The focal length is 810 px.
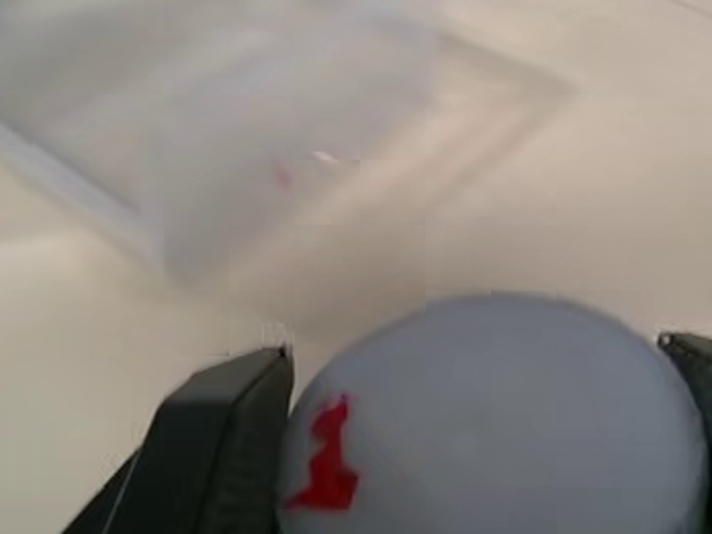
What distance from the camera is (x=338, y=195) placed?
22.9 cm

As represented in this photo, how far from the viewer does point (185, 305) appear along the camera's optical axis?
200mm

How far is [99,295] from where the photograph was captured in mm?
204

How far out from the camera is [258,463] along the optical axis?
0.079 meters

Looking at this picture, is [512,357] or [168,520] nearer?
[168,520]

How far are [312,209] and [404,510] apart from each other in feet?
0.508

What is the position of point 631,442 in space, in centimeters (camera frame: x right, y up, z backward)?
(2.7, -1.8, -7.8)

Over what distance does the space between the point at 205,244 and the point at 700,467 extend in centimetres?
15.8

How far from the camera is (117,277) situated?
20.8cm

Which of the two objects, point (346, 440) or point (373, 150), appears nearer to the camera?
point (346, 440)

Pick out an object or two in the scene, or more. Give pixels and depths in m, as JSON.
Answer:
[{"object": "lid", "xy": [494, 477], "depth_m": 0.077}]

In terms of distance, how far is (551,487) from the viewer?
0.248 feet

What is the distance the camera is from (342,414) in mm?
87

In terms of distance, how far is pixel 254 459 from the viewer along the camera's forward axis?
0.078 meters

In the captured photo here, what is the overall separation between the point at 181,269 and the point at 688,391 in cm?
14.8

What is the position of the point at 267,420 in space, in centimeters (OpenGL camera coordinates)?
(-0.9, -1.6, -8.4)
